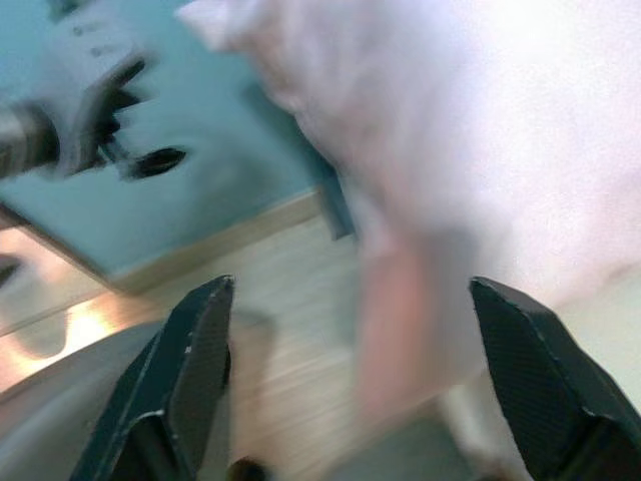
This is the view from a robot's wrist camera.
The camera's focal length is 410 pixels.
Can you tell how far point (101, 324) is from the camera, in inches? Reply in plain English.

The distance between the lens and point (101, 324) is 32 in.

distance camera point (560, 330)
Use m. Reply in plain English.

The estimated depth of point (560, 330) from the camera is 0.08 m.

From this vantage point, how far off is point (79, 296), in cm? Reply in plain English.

In camera coordinates, point (79, 296) has a depth of 85 cm.

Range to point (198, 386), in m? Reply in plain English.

The camera sees point (198, 386) at a depth of 0.08 m.

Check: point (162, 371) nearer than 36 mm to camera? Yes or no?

No

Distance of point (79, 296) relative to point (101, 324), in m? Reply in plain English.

The actual distance between point (101, 324) and point (79, 296) is close to 0.09 m.

